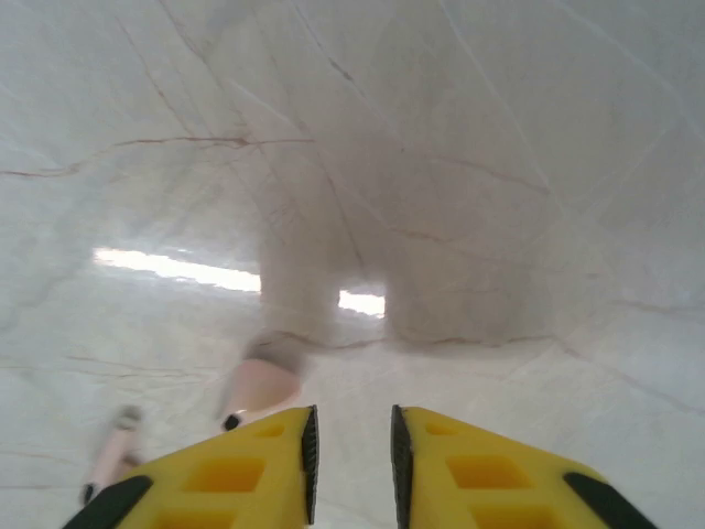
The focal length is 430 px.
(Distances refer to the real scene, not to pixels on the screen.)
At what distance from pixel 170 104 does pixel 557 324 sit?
0.097m

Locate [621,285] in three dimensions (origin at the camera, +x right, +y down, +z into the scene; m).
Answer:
(0.062, 0.004, 0.096)

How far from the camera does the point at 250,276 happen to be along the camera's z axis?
98 millimetres

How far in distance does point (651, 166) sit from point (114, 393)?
138 mm

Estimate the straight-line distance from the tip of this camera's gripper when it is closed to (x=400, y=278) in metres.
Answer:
0.034

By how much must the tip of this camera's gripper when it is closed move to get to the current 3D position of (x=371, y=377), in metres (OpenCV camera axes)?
(0.005, -0.007, 0.018)

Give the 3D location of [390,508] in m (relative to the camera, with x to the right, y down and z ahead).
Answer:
(0.013, 0.075, 0.134)

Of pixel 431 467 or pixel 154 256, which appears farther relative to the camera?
pixel 154 256

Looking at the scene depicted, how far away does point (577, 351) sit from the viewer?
105 mm

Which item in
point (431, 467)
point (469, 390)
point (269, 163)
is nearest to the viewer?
point (431, 467)

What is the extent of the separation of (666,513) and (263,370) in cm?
12.9

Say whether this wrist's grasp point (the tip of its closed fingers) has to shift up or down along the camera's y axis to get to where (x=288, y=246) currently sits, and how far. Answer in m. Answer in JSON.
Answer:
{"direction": "up", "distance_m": 0.039}

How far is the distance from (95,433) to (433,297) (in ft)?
0.341

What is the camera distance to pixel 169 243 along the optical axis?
3.76 inches

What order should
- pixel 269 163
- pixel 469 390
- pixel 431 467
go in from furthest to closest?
1. pixel 469 390
2. pixel 269 163
3. pixel 431 467

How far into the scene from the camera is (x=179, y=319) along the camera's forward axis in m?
0.104

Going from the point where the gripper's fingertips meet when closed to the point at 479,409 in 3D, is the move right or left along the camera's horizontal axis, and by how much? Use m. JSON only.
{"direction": "right", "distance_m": 0.034}

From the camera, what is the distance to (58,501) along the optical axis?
0.138 meters

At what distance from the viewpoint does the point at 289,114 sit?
82 mm

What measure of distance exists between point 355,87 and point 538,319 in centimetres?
6.6

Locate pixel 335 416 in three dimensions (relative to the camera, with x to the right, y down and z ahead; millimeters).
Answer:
(-3, 41, 117)

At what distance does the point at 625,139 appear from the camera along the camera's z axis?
0.269 feet

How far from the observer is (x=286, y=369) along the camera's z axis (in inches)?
4.34

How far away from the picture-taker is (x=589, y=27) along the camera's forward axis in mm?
74

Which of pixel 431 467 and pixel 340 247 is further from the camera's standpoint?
pixel 340 247

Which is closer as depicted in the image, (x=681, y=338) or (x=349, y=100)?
(x=349, y=100)
